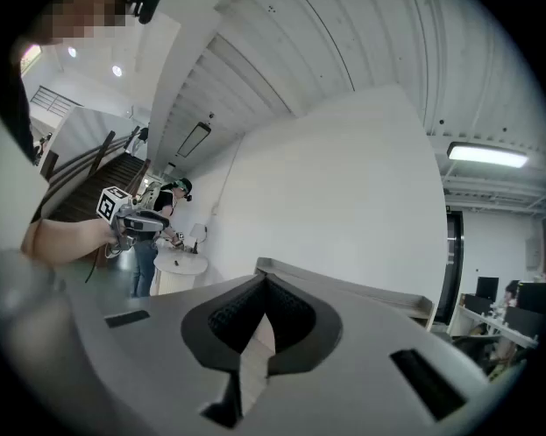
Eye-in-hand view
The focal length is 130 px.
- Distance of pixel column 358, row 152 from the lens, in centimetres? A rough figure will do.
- 71 cm
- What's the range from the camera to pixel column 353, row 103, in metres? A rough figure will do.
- 0.80 m
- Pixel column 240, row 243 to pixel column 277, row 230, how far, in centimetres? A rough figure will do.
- 40 cm
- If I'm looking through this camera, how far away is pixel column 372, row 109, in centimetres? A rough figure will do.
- 69 cm
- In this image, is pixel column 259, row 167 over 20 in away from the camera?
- Yes
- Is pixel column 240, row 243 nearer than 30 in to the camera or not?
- No
